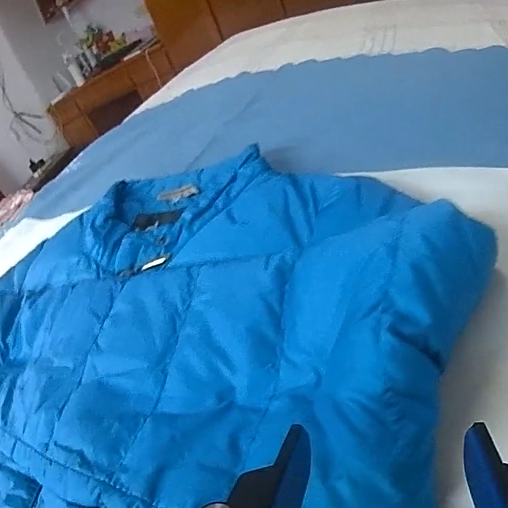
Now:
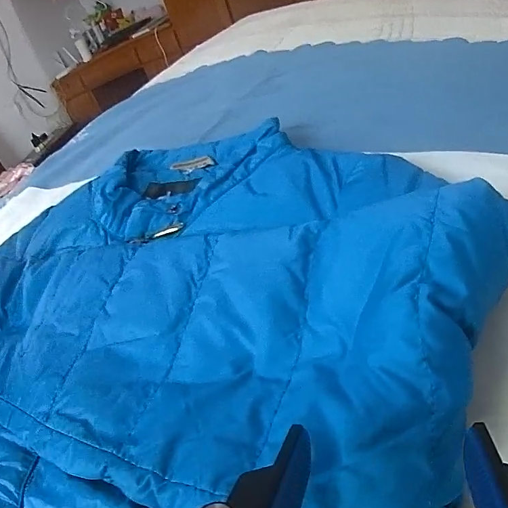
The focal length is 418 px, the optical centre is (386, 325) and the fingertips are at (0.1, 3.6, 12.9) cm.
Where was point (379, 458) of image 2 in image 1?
[348, 483]
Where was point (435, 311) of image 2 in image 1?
[397, 341]
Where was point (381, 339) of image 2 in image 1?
[350, 369]
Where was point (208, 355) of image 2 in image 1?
[193, 386]
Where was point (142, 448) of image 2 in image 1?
[132, 476]
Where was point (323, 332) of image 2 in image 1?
[298, 361]
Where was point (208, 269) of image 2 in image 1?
[191, 302]
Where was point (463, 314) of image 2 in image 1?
[426, 342]
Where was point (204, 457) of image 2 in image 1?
[188, 484]
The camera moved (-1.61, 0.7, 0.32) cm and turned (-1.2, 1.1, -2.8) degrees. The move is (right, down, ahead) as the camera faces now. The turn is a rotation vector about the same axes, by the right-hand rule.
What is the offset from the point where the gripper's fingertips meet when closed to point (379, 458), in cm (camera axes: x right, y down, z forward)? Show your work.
In image 1: (348, 483)
Lens distortion: small
Corrected for the turn = (348, 483) rotated by (1.2, -1.1, 2.8) degrees = (333, 471)
Shift in x = 333 - 379 = -46 px
Pixels from centre = 333 - 386 = -53 px
Depth = (focal length * move right - pixels from centre * move ahead) / shift = (418 * (-1.61) - (-53) * 0.32) / (-46) = (-672.98 - (-16.96)) / (-46) = -656.02 / (-46) = 14.3 cm
Right of the camera ≈ -0.3 cm
Down from the camera ≈ 4.7 cm
From the fingertips = (right, down, depth) - fingertips = (-0.3, 4.7, 14.3) - (0.1, 3.6, 12.9) = (-0.4, 1.1, 1.4) cm
Between the fingers? maybe
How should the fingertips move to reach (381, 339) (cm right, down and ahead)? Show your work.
In image 1: (350, 369)
Lens distortion: small
Corrected for the turn = (350, 369) rotated by (1.2, -1.1, 2.8) degrees = (340, 358)
Shift in x = 340 - 381 = -41 px
Pixels from centre = 340 - 386 = -46 px
Depth = (focal length * move right - pixels from centre * move ahead) / shift = (418 * (-1.61) - (-46) * 0.32) / (-41) = (-672.98 - (-14.72)) / (-41) = -658.26 / (-41) = 16.1 cm
Right of the camera = (x - centre x) * depth / focal length = (381 - 386) * 16.1 / 418 = -0.2 cm
Down from the camera = (y - centre y) * depth / focal length = (339 - 325) * 16.1 / 418 = 0.5 cm
From the fingertips = (right, down, depth) - fingertips = (-0.2, 0.5, 16.1) - (0.1, 3.6, 12.9) = (-0.3, -3.1, 3.2) cm
Between the fingers? no
